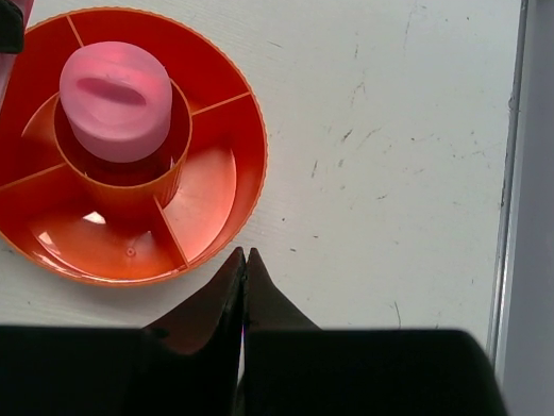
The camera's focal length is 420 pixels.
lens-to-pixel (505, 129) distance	41.3 cm.
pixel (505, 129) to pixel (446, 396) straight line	44.6 cm.
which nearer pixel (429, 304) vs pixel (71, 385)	Pixel (71, 385).
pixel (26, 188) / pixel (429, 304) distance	30.9 cm.
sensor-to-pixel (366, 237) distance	34.6 cm.
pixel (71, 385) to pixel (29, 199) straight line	22.5 cm.
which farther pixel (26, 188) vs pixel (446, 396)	Pixel (26, 188).
